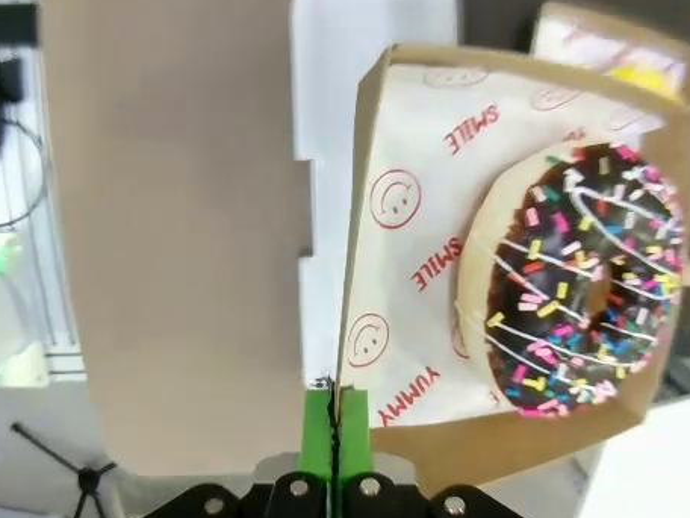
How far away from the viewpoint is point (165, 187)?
52.7cm

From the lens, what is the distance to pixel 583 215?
0.468 ft

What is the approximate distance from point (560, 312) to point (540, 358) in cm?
1.5

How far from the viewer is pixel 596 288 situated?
15.3cm

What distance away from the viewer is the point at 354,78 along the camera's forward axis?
1.670 ft

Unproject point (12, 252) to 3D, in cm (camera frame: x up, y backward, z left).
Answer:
(1.2, -65.4, 45.0)

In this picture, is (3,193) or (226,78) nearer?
(226,78)

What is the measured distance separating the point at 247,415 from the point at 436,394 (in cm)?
48.6

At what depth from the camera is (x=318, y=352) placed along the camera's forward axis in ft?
1.932

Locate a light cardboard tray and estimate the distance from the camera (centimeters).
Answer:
(428, 350), 18.0 centimeters

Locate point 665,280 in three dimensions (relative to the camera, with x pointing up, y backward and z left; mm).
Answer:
(-6, -154, -102)

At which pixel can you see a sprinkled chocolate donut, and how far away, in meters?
(578, 279), 0.145 meters

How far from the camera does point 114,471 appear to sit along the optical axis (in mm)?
1675

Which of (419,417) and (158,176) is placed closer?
(419,417)

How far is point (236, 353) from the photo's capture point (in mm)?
601

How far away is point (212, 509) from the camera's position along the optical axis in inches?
3.96

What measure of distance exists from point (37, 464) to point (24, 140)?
1.505 meters

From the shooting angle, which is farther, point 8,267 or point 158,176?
point 8,267

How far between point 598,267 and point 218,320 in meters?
0.490
